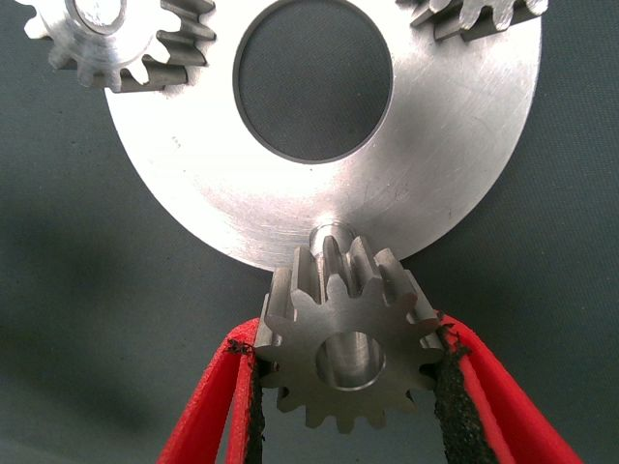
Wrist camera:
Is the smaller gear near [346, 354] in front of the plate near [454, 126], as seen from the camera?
yep
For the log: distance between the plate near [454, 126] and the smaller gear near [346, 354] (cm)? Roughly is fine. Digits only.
8
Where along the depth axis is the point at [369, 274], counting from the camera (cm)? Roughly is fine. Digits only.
8
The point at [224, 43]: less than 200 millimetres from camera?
yep
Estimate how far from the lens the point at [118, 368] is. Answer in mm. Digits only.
177
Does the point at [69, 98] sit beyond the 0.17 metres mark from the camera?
nope
